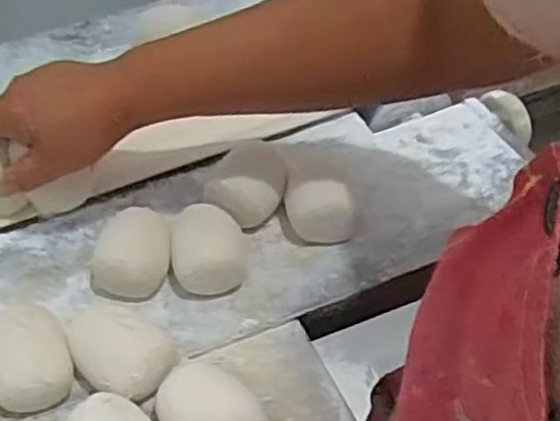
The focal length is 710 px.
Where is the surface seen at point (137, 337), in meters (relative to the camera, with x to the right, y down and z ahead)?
(-0.085, 0.076, 0.413)

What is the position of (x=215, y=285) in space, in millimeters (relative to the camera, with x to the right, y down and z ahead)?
(-43, 50, 473)

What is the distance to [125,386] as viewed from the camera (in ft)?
1.322

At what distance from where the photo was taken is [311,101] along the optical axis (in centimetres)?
45.1

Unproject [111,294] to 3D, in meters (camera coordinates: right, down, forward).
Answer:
(-0.118, 0.059, 0.483)

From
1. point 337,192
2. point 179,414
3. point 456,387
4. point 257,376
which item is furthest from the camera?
point 337,192

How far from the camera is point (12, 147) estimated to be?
474 mm

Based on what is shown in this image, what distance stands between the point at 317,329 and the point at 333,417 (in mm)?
81

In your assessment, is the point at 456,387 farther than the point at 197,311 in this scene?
No

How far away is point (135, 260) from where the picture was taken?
0.455m

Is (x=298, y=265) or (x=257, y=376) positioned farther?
(x=298, y=265)

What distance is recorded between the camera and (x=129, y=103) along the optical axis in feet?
1.468

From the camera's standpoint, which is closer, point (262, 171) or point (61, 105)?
point (61, 105)

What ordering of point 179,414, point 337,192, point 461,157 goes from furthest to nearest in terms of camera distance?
point 461,157 > point 337,192 > point 179,414

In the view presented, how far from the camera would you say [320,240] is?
0.513m

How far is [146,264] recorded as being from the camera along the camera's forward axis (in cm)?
45.8

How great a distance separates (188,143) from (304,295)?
16.2cm

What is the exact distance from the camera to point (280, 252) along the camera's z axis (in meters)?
0.516

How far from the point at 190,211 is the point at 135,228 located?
0.042 metres

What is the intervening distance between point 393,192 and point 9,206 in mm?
291

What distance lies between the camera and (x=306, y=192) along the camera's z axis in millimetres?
493

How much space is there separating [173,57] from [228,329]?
0.180m

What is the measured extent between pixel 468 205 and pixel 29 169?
321 millimetres
